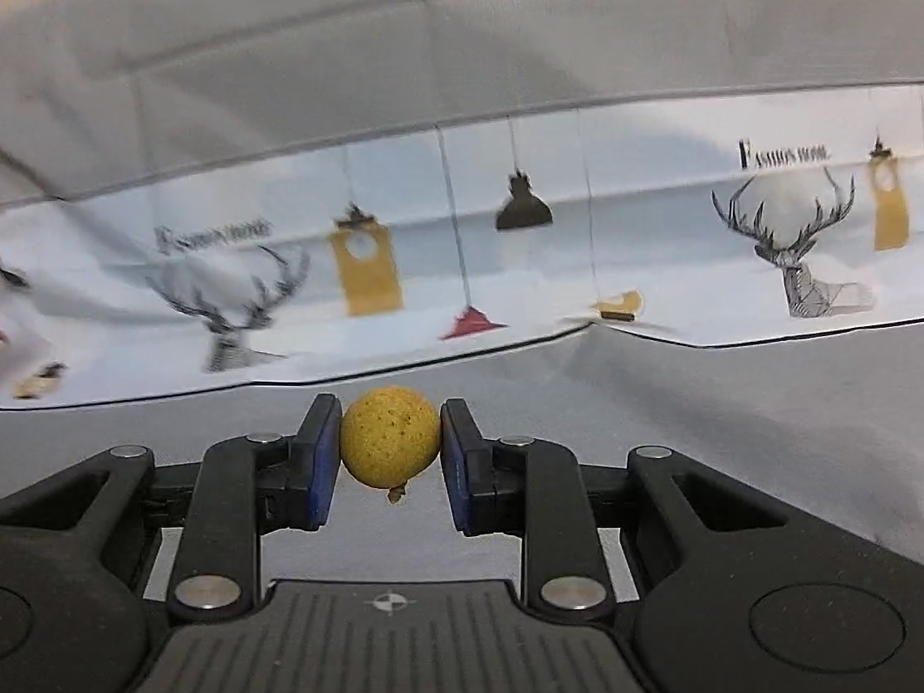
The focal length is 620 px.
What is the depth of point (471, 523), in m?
0.09
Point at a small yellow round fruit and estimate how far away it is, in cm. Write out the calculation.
Pixel: (390, 427)
Opposite edges: (351, 404), (425, 468)
Apparent size = √((425 − 351)² + (468 − 404)²) = 98 px
Actual size ≈ 2.1 cm
Distance = focal length × actual size / apparent size = 620 × 2.1 / 98 = 13.3 cm
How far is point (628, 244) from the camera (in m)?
0.60
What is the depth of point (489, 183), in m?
0.60
